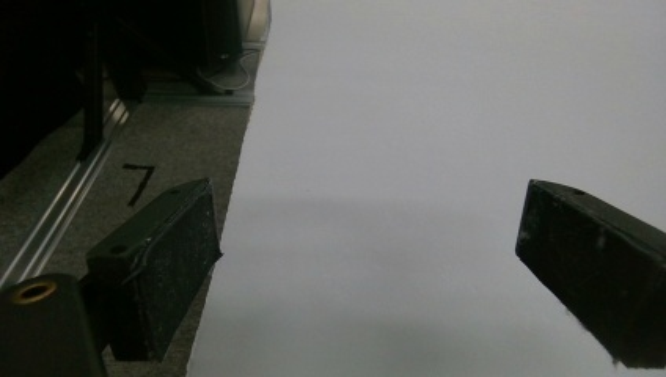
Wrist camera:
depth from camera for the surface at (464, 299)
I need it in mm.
180 mm
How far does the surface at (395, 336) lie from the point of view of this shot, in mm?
174 mm
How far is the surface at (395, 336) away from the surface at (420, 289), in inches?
1.1 in
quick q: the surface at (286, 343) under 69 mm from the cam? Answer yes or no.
No
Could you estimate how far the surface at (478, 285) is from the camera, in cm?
18.2 cm
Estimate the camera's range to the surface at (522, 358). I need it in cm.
17.1 cm
